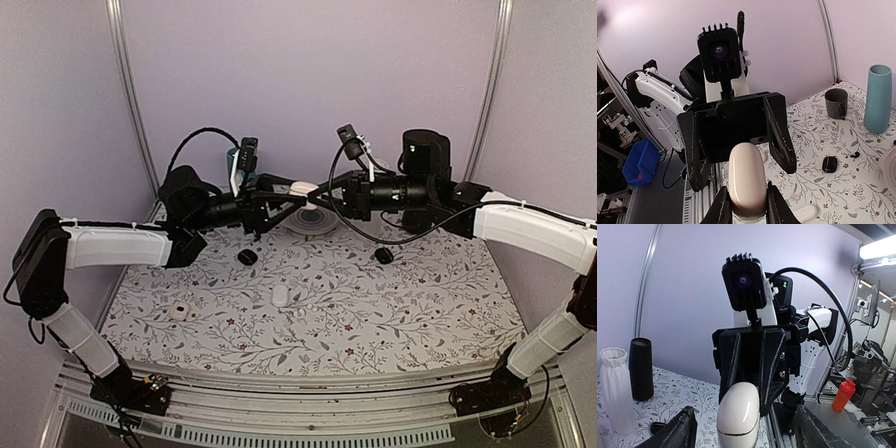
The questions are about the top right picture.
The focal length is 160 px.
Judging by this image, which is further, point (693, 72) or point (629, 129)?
point (629, 129)

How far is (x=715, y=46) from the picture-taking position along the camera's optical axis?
0.438 feet

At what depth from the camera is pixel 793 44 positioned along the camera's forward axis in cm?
65.4

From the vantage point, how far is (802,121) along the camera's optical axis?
24.09 inches

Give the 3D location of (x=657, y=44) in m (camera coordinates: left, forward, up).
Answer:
(0.364, 0.538, 0.272)

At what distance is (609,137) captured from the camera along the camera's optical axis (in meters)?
1.02

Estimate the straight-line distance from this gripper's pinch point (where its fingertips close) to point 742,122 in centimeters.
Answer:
9.1

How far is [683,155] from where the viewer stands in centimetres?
49.2

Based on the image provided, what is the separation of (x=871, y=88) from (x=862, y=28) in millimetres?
278

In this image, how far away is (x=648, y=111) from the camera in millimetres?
403

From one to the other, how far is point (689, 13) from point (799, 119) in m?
0.61

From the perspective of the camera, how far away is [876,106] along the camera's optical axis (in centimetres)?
36.2

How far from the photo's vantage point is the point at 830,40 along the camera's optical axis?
0.65 m

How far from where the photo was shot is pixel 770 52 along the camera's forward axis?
25.76 inches

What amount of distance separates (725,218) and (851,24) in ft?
2.38

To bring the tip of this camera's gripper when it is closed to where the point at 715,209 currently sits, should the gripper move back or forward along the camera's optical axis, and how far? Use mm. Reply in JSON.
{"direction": "back", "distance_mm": 29}

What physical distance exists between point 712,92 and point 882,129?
52.8 cm

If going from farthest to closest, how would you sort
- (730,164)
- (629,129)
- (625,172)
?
(629,129), (625,172), (730,164)

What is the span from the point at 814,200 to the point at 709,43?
1.391 ft

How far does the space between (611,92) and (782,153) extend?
3.023ft

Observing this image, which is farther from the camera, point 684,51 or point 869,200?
point 684,51

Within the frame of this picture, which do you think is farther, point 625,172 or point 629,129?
point 629,129

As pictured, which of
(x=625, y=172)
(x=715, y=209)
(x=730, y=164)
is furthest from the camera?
(x=625, y=172)

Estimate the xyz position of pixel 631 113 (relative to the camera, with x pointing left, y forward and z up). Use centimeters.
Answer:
(56.4, 63.7, -1.0)

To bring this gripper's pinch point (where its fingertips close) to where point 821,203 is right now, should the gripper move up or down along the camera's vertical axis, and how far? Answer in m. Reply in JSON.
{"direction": "down", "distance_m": 0.187}

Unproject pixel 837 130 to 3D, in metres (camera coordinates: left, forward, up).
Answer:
(-0.320, 0.502, -0.069)

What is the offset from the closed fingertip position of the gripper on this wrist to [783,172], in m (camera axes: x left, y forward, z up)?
(-0.111, 0.371, -0.139)
